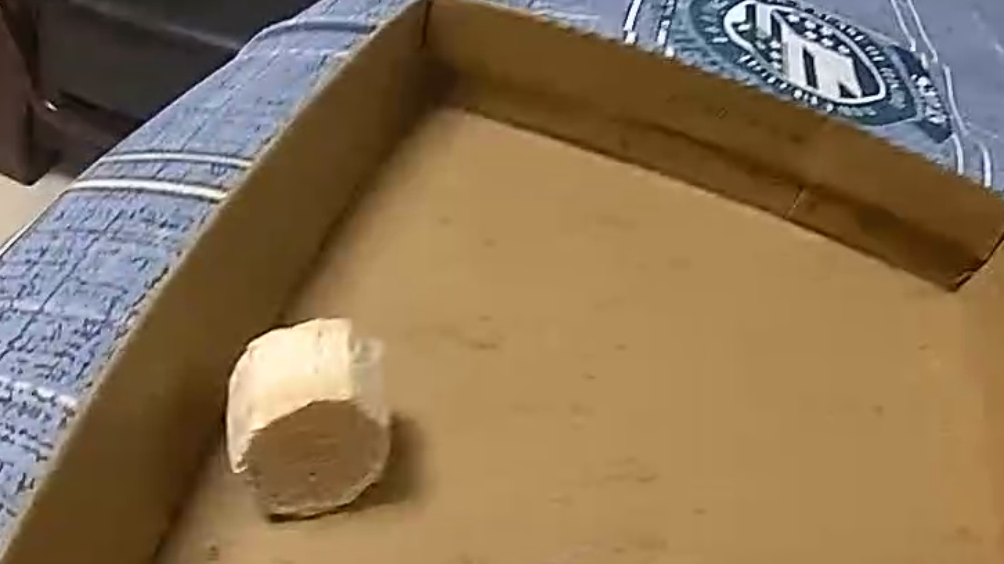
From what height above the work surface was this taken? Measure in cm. 14.3
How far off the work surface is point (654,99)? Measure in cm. 2.1
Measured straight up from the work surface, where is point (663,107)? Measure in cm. 1.9
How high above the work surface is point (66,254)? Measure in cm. 0.0
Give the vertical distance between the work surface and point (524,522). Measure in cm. 0.0
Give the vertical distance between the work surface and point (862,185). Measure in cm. 2.0
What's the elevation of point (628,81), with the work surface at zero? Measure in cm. 2.4
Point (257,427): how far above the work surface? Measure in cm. 2.2
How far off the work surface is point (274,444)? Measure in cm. 1.8
